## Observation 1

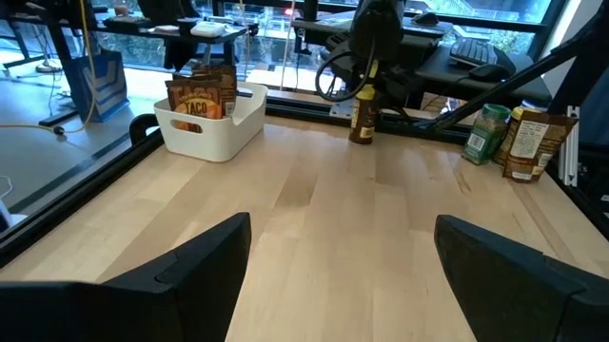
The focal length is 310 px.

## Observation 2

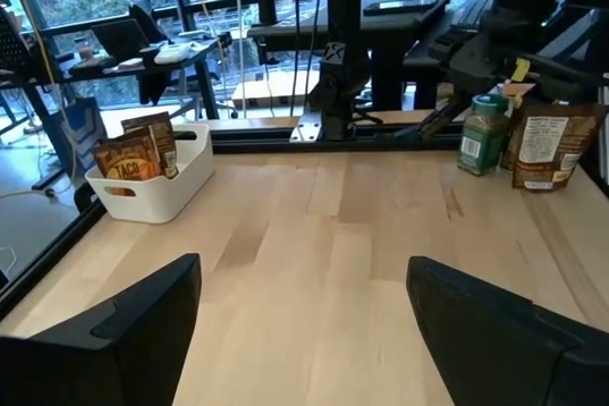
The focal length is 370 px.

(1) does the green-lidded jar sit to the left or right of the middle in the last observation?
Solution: right
